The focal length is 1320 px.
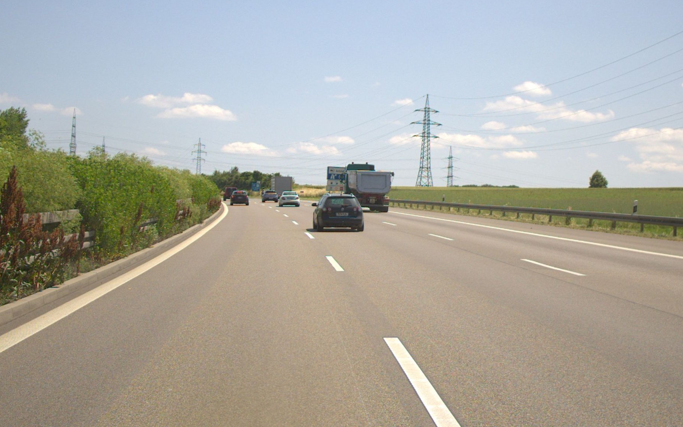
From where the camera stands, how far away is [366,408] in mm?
9301

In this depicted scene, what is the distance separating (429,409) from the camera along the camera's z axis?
920cm

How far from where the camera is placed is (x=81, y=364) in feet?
37.8

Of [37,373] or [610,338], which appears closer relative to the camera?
[37,373]

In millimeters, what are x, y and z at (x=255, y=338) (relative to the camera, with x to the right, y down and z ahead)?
(-884, 1274, 13560)

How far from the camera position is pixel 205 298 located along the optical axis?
18346 mm

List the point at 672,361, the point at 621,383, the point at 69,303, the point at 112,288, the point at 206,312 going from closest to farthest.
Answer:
the point at 621,383, the point at 672,361, the point at 206,312, the point at 69,303, the point at 112,288

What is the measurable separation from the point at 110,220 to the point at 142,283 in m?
4.78

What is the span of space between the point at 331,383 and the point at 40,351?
339 cm

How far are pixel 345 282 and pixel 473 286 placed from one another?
2.24 meters

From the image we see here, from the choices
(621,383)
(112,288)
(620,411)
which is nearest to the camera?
(620,411)

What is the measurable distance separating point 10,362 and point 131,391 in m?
2.10

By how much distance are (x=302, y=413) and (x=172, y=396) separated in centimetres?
120

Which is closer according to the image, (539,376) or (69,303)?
(539,376)

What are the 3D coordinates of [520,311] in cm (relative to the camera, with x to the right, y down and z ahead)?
(225, 123, 1659)

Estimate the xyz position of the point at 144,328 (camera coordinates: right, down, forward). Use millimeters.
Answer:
(-2162, 1255, 14424)

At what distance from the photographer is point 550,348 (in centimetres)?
1285

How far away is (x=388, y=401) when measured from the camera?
9605mm

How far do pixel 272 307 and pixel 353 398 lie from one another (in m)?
7.61

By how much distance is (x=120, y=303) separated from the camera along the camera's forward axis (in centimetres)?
1746

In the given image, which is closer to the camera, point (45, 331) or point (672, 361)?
point (672, 361)

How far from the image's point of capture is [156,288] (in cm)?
2025

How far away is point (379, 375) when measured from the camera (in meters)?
10.9
